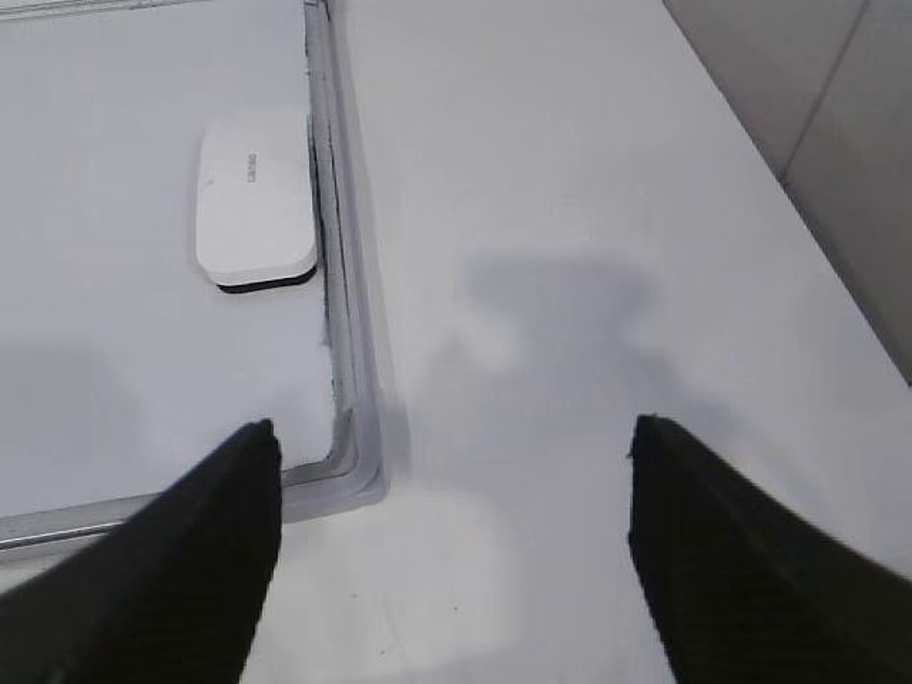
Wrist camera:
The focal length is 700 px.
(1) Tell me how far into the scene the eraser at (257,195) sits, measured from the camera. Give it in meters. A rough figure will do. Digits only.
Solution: 0.38
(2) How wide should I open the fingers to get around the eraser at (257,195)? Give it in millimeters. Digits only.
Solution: 64
